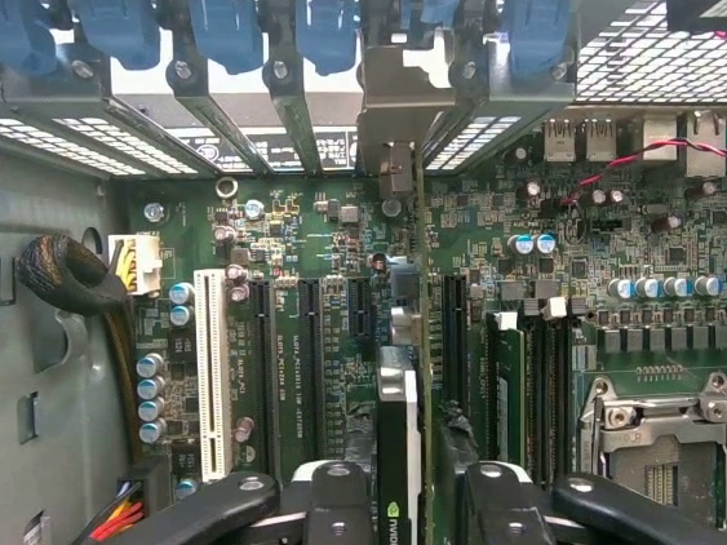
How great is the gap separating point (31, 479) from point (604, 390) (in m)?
0.221

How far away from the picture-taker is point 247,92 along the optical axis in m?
0.113

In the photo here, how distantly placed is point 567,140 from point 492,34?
0.112 meters

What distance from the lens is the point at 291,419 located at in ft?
0.723

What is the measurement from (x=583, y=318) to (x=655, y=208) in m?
0.059

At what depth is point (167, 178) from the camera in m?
0.212

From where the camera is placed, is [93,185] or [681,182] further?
[681,182]

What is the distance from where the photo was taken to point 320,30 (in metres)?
0.099

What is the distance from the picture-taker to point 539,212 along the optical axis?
0.221 metres

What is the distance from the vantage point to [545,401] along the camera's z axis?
22.1 cm

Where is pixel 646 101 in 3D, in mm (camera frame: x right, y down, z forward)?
(105, -64, 185)

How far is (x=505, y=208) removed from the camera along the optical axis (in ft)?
0.724

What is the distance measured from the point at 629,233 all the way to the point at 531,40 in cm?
15.2

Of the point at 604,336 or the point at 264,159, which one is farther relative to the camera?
the point at 604,336

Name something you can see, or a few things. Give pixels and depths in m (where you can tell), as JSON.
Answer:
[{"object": "empty processor socket", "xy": [652, 437], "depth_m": 0.221}, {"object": "green motherboard", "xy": [342, 256], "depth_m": 0.220}, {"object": "gpu", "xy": [399, 456]}]

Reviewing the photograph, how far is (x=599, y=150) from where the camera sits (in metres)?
0.206

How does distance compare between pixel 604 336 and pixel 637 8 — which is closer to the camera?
pixel 637 8

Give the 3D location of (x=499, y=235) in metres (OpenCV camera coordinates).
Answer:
(0.059, -0.016, 0.221)
